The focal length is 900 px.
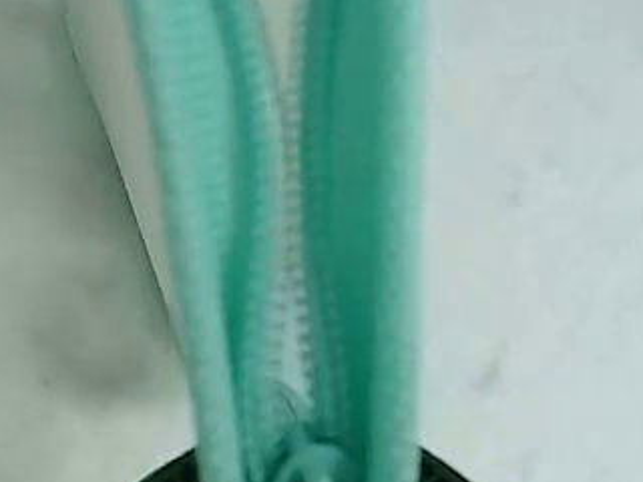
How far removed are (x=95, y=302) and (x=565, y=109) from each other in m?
0.160

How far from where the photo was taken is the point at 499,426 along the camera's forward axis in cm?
28.8

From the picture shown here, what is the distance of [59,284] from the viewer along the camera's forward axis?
26.5 cm

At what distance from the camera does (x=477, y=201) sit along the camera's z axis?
0.289 m

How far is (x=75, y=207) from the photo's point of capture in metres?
0.267

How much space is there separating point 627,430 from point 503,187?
92 mm

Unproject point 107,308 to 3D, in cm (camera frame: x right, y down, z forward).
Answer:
(-6.2, 2.0, 26.7)

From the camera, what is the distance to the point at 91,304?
0.266m

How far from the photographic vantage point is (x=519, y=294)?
0.290 meters

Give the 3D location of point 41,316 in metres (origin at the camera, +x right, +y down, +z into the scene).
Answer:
(-0.080, 0.022, 0.263)

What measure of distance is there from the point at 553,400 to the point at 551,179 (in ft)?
0.237

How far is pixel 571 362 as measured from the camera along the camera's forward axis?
29.3 centimetres

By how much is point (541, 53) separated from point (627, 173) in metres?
0.049

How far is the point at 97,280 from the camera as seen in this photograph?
26.7cm

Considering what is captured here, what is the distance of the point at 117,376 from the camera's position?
26.6 cm

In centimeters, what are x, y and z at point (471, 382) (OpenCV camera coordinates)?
(4.8, 4.5, 28.7)

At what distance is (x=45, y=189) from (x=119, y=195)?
2.0cm
